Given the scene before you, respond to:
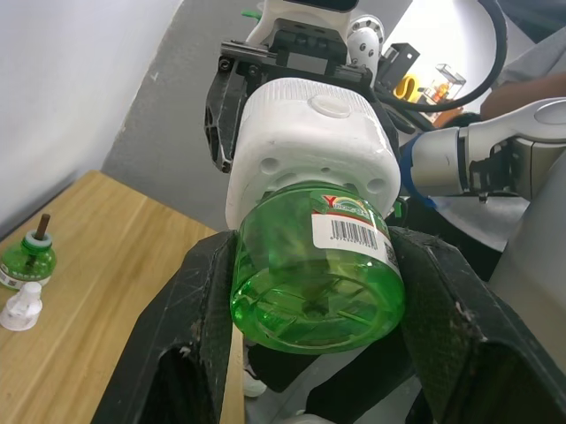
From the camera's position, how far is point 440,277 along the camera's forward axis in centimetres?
6.9

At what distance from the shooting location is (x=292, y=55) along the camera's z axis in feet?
0.530

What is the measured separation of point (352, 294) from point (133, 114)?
0.621m

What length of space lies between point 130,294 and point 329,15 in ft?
1.136

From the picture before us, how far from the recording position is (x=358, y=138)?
0.095 metres

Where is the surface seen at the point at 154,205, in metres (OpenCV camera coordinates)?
(-0.203, -0.007, 0.563)

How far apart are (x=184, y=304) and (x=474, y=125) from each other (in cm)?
29.3

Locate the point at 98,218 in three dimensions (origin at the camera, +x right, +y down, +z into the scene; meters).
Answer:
(-0.237, 0.012, 0.455)

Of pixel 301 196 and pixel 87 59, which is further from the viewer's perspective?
pixel 87 59

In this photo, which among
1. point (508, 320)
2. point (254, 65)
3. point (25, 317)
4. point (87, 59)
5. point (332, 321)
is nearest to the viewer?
point (508, 320)

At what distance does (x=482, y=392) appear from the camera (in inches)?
2.42

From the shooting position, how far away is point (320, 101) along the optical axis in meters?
0.102

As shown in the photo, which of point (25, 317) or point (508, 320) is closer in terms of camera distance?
point (508, 320)

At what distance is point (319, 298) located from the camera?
0.079 metres

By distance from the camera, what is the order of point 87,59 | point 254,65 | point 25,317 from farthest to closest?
point 87,59 → point 25,317 → point 254,65

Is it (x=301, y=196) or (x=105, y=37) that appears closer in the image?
(x=301, y=196)

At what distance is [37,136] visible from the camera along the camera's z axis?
0.344 metres

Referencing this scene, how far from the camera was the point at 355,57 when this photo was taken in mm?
264

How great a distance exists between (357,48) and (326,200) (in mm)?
216

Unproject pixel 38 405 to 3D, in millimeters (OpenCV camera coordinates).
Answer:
(-179, 146, 258)

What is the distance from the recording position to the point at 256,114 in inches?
4.17

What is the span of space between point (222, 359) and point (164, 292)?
0.019 m

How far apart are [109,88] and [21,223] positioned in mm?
199
